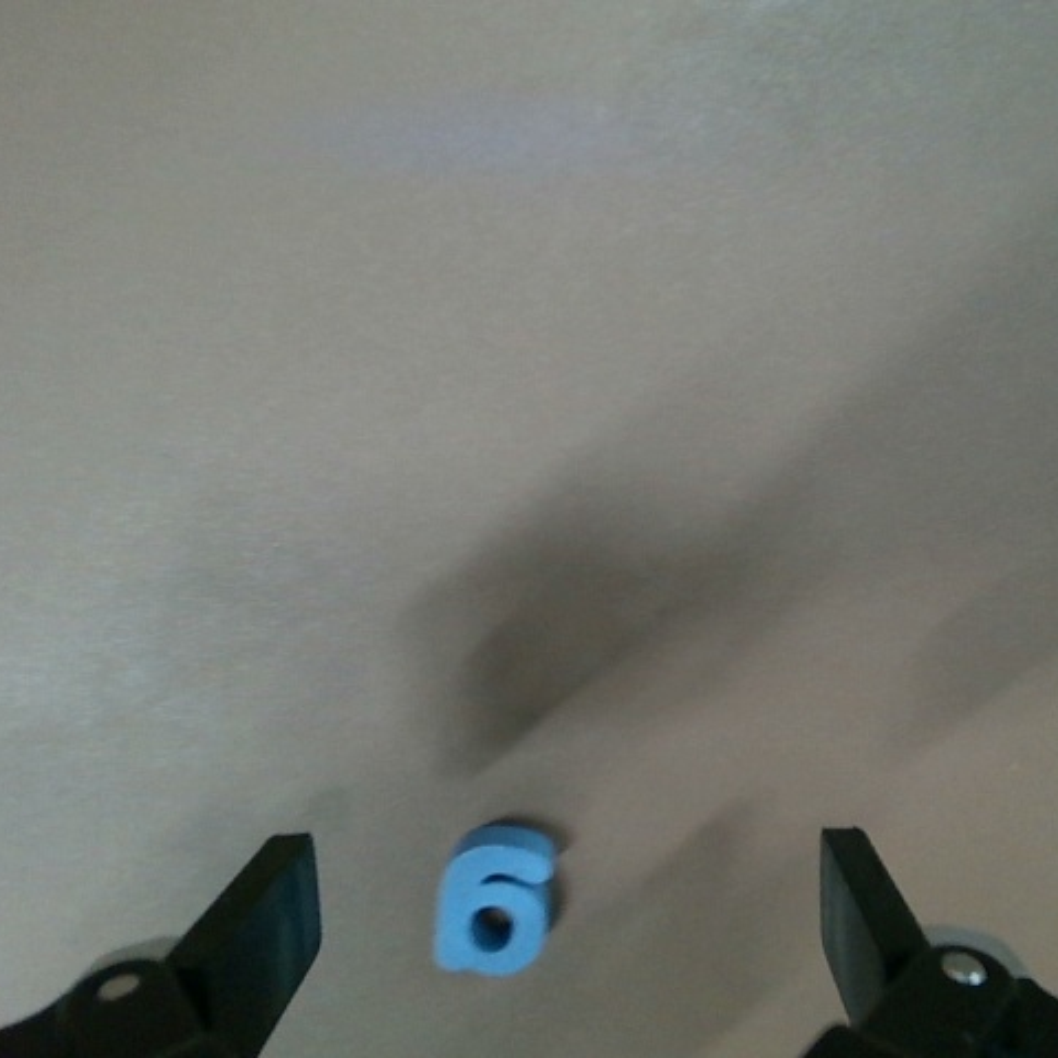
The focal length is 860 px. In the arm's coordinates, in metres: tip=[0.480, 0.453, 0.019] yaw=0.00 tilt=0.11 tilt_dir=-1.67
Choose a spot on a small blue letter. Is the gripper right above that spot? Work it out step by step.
Small blue letter: at (497, 900)
Where the gripper would land: (577, 780)
Error right in the picture ≈ -0.017 m
Error up in the picture ≈ -0.023 m
Picture right, in the arm's axes = (cos(yaw), sin(yaw)) = (cos(0.00), sin(0.00)) = (1.000, 0.000)
Picture up, in the arm's axes = (-sin(yaw), cos(yaw)) = (0.000, 1.000)
Move = error right · picture right + error up · picture up = -0.017 · (1.000, 0.000) + (-0.023) · (0.000, 1.000) = (-0.017, -0.023) m
Target = tip + move = (0.480, 0.453) + (-0.017, -0.023) = (0.463, 0.430) m
Distance to move = √((-0.017)² + (-0.023)²) = 0.029 m
Lined up (within 0.02 m)? 0.029 ≥ 0.02, so no
